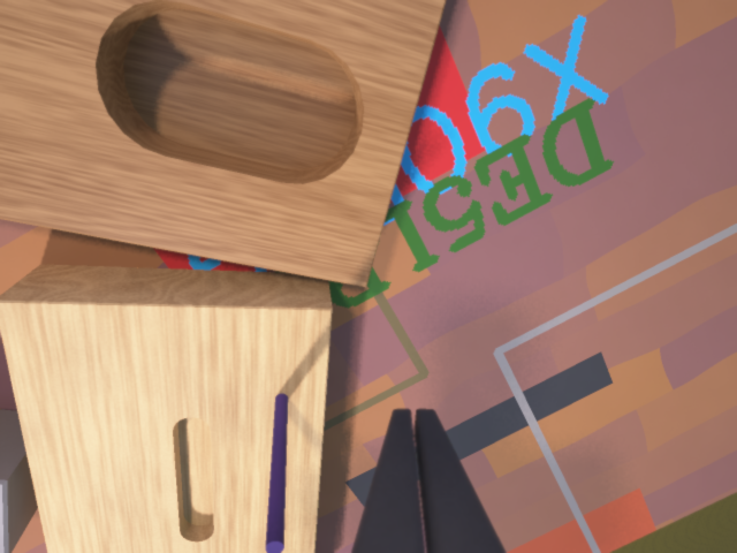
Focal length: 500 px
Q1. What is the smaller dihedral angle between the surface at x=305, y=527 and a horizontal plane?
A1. ~0°

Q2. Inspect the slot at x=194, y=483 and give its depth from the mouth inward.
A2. ~0.3 inches

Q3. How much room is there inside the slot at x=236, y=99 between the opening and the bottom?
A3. ~0.9 inches

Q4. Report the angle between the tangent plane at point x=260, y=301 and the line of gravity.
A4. ~1°

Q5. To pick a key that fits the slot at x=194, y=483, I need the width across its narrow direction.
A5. ~0.5 inches

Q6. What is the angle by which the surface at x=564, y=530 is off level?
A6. ~0°

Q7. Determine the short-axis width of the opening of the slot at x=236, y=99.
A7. ~1.5 inches

